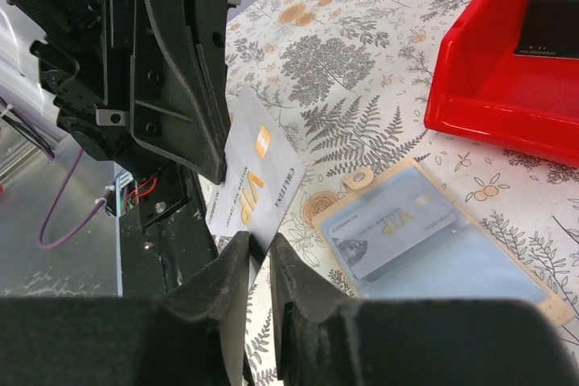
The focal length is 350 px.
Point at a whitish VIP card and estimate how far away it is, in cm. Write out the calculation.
Location: (404, 211)
Edge pixels: (336, 253), (437, 190)
Apparent size = √((437 - 336)² + (253 - 190)²) = 119 px
Real size ≈ 9.4 cm
Depth = focal length × real size / apparent size = 350 × 9.4 / 119 = 27.6 cm
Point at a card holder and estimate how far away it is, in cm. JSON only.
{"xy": [412, 249], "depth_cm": 26.0}
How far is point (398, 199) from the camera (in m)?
0.287
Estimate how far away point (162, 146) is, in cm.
19.5
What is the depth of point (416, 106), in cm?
33.4
